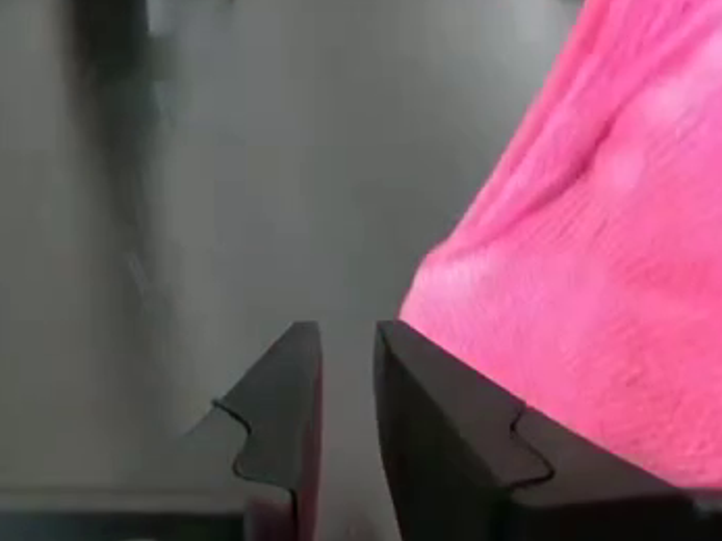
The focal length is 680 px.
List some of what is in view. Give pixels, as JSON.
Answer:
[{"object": "pink towel", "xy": [714, 167]}]

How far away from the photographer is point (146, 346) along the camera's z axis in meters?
0.238

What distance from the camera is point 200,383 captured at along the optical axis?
232 mm

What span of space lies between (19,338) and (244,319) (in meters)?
0.082

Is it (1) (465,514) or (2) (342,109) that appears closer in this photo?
(1) (465,514)

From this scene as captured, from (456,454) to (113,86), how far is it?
32.4cm

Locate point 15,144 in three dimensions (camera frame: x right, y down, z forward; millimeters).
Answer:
(-162, -59, 295)

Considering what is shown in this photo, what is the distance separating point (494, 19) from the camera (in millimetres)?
457

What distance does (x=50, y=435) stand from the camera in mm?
209

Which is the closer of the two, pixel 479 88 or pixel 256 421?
pixel 256 421

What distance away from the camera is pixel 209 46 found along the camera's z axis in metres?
0.377

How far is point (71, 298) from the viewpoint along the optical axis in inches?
9.66

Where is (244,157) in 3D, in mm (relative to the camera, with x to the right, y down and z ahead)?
(-57, -55, 318)

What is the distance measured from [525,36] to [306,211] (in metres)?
0.236

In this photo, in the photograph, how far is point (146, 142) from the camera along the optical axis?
0.312 m

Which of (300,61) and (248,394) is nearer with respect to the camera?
(248,394)

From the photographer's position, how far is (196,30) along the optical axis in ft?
1.271
